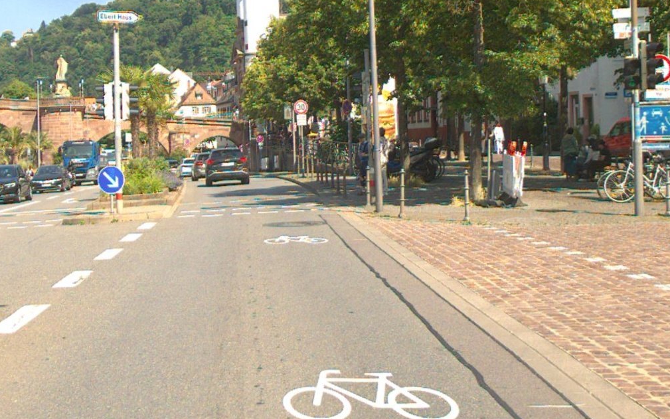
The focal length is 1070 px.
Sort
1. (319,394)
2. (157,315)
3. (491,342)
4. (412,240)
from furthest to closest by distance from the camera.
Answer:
1. (412,240)
2. (157,315)
3. (491,342)
4. (319,394)

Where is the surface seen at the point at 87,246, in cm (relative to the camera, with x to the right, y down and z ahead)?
(-406, 57, 1745)

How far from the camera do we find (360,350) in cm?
789

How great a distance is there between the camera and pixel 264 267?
43.3ft

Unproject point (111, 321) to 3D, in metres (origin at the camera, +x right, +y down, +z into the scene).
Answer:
(-1.95, 0.92, 9.31)

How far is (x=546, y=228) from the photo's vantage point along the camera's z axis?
17.7m

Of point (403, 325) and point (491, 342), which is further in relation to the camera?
point (403, 325)

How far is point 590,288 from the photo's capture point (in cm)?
1070

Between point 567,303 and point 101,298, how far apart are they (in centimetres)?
448

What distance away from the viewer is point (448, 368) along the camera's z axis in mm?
7328

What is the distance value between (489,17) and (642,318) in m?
16.4

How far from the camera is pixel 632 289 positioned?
10469 millimetres

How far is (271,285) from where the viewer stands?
1158 cm

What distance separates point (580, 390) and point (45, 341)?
413 cm

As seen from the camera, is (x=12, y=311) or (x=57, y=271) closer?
(x=12, y=311)

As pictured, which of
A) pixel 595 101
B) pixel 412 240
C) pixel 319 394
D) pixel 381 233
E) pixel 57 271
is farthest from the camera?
pixel 595 101

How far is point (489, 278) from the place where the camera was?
11564 mm

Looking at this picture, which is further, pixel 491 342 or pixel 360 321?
pixel 360 321

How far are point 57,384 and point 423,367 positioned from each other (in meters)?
2.42

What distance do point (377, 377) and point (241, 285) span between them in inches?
186

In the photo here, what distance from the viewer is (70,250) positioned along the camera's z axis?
16.9 m

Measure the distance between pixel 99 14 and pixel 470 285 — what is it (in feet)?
55.1

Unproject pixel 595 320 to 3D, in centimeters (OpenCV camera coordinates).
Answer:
(210, 85, 892)
